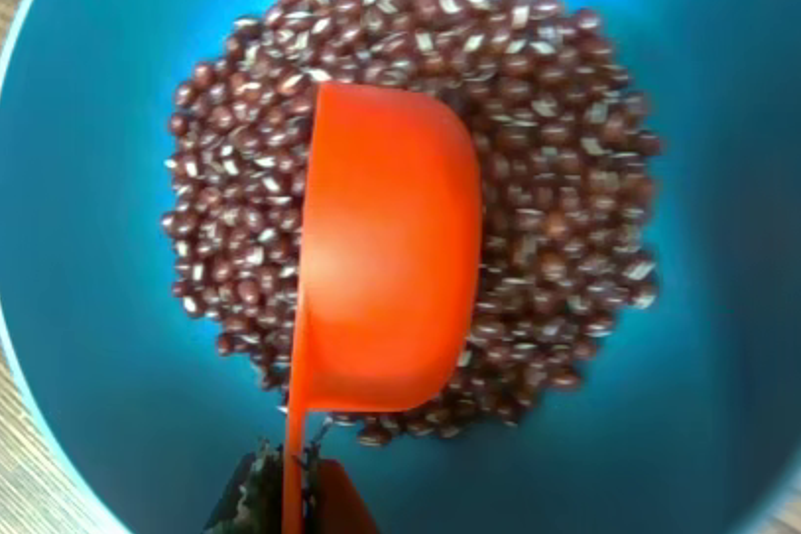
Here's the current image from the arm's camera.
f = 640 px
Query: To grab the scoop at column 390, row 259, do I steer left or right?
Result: Right, no doubt.
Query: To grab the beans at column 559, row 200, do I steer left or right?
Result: Right, no doubt.
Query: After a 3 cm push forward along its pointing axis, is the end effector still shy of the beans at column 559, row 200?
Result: yes
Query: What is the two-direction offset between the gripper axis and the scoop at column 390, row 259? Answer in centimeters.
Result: Aligning the claw with the scoop at column 390, row 259 in the tool frame takes 1.3 cm to the right and 3.0 cm up.
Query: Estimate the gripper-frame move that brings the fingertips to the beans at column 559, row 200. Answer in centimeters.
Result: You'd move 5.9 cm to the right, 2.0 cm up and 7.1 cm forward.
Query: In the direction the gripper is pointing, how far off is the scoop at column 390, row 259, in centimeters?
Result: 1.6 cm.
